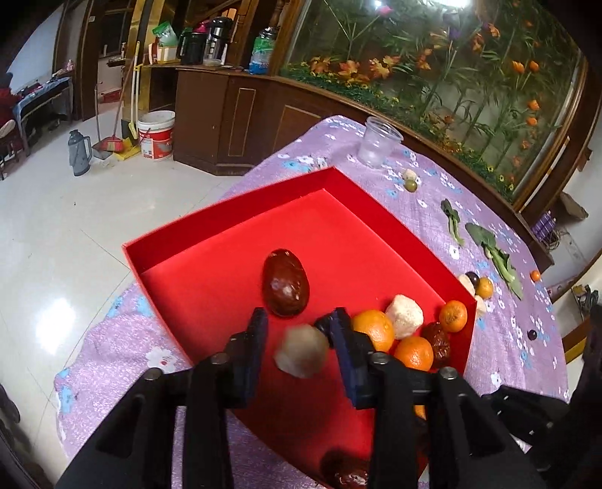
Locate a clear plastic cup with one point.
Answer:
[377, 147]

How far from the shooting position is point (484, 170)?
41.06 inches

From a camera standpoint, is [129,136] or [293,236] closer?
[293,236]

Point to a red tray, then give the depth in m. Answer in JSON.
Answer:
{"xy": [338, 226], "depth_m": 0.242}

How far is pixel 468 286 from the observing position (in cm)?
22.3

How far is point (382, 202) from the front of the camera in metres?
0.33

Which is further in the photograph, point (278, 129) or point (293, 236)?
point (278, 129)

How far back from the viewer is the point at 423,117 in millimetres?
1028

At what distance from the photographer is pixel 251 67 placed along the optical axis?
100.5cm

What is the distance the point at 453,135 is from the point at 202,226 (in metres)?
1.48

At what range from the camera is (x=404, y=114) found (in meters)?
1.05

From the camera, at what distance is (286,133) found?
1298mm

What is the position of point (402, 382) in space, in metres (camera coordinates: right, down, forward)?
(0.033, 0.042, 0.062)

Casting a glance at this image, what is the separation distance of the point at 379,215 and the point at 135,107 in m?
2.02

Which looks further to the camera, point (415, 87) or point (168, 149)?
point (168, 149)

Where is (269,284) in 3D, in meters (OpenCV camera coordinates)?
(-0.020, 0.020, 0.147)

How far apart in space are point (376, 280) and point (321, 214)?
90 mm

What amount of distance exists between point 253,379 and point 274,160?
29.8 cm

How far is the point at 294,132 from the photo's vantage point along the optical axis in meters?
1.28
